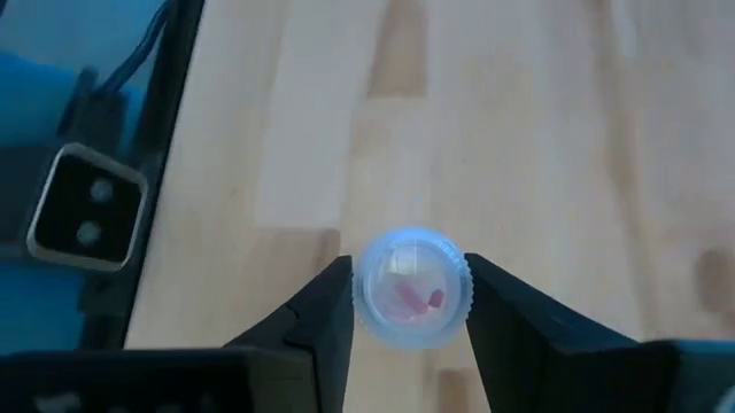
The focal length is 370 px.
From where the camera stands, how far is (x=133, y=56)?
0.197 meters

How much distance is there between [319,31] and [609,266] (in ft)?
0.598

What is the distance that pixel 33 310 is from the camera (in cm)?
17.0

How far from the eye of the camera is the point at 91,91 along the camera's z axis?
166 millimetres

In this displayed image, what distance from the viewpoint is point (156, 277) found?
0.171m

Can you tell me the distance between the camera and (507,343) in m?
0.074

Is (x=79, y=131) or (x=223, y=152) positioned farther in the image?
(x=223, y=152)

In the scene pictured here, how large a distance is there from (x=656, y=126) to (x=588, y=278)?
79mm

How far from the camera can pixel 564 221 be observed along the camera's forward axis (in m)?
0.160

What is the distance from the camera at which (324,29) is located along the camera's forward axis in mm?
203

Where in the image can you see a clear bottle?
(410, 286)

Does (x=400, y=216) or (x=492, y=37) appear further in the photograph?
(x=492, y=37)

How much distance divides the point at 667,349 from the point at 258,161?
173 millimetres

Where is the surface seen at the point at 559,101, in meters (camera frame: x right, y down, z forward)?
(0.088, -0.050, 0.176)

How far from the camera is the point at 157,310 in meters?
0.167

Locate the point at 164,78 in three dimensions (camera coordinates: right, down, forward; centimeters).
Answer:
(-11.3, -6.9, 19.9)

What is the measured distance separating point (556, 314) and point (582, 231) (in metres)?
0.105
